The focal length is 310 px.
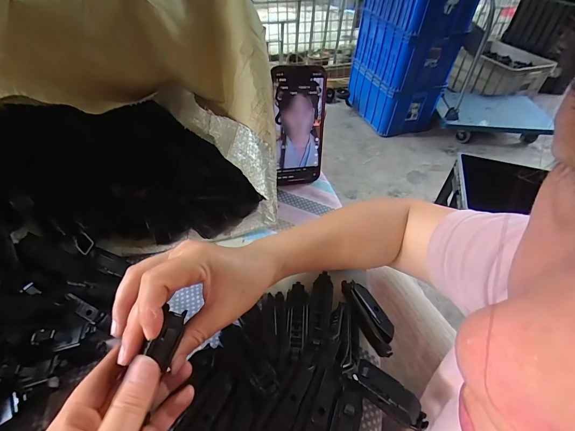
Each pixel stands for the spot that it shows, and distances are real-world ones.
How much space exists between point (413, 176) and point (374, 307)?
5.747 ft

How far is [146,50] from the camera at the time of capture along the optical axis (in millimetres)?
359

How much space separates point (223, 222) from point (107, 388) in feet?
0.699

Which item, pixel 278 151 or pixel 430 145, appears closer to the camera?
pixel 278 151

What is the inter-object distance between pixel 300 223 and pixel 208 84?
215 mm

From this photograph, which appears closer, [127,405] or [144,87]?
[127,405]

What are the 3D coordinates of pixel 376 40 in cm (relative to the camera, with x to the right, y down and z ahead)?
(64.6, -127.4, 225.9)

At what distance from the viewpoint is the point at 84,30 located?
1.001ft

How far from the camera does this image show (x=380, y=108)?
2.276 meters

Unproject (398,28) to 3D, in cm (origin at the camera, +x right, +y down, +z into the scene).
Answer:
(68.6, -115.2, 191.3)

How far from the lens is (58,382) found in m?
0.262

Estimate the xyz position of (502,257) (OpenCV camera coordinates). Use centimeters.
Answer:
(17.7, 3.5, 25.6)

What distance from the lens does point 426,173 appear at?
1.912 metres

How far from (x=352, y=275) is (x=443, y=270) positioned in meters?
0.096

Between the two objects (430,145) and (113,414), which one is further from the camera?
(430,145)

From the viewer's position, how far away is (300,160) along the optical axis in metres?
0.458

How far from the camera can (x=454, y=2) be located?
5.797 ft

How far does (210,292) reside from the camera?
22.8cm

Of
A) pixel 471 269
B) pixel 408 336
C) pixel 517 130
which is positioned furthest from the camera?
pixel 517 130

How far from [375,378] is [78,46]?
42.1cm

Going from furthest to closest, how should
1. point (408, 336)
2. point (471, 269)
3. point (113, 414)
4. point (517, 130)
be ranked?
point (517, 130)
point (408, 336)
point (471, 269)
point (113, 414)

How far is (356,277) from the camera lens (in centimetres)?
35.2

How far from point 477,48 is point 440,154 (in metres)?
0.767
